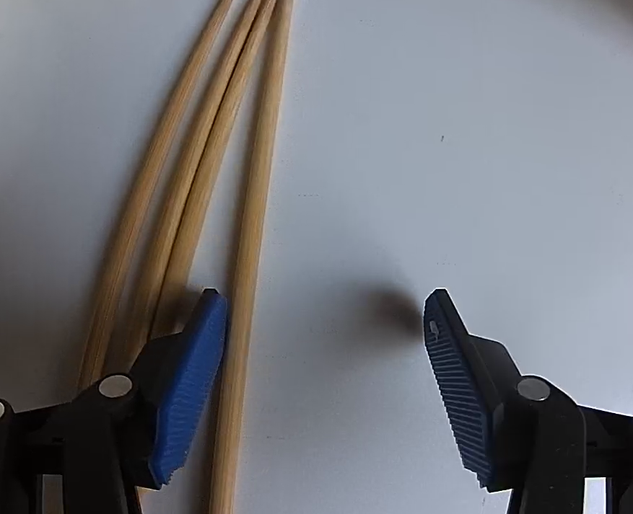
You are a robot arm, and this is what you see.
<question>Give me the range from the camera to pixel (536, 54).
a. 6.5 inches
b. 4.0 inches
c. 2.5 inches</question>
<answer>a</answer>
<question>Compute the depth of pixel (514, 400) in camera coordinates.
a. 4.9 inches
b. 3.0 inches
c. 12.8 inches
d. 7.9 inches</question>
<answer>b</answer>
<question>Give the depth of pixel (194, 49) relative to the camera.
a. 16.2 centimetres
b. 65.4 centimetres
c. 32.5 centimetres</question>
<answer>a</answer>
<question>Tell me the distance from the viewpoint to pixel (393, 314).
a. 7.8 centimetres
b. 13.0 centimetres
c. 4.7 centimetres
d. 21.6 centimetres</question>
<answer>b</answer>
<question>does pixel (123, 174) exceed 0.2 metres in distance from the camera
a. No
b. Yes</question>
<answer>a</answer>
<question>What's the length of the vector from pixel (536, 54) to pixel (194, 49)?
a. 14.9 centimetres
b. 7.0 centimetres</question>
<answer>a</answer>
